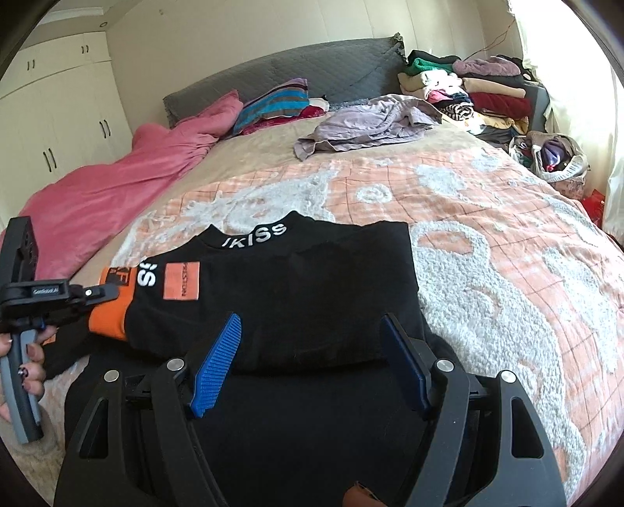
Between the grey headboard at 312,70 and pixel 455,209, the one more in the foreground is pixel 455,209.
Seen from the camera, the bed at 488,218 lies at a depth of 0.259 m.
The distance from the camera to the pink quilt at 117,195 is 0.606 m.
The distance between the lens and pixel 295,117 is 1.418 m.
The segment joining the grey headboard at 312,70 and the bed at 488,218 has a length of 1.864 m.
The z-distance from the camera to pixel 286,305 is 0.219 m.
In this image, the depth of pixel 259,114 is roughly 1.418 m.
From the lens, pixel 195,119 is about 1.262 m away.
